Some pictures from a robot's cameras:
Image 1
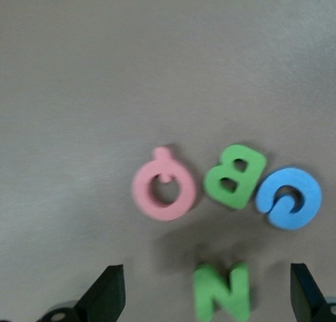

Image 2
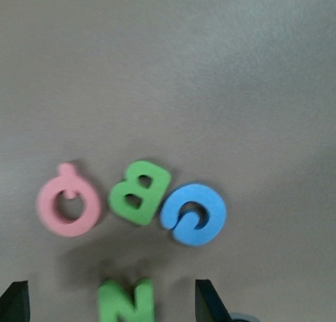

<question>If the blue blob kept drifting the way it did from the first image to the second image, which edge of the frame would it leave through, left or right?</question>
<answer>Left.</answer>
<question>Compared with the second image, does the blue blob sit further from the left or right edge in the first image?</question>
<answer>Left.</answer>
